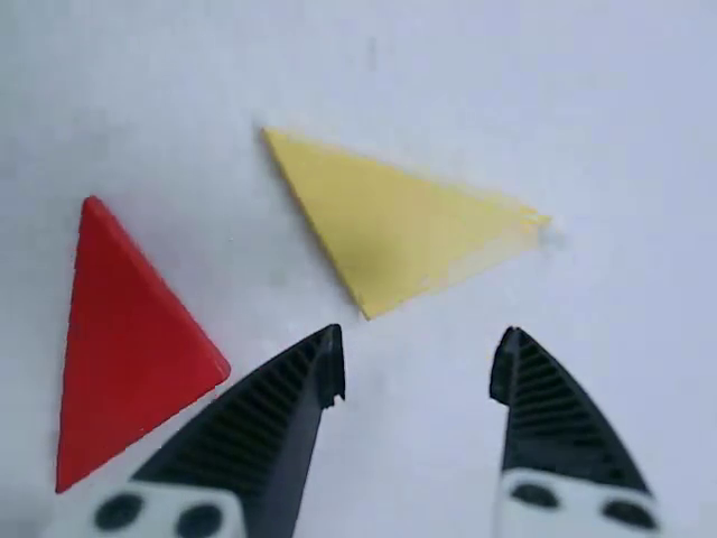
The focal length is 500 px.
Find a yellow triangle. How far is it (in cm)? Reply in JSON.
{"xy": [393, 230], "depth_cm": 16.2}
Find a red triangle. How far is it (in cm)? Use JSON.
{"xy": [123, 337], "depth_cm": 15.8}
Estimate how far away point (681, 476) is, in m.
0.202
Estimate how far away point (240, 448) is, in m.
0.088
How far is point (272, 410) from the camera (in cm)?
9.7
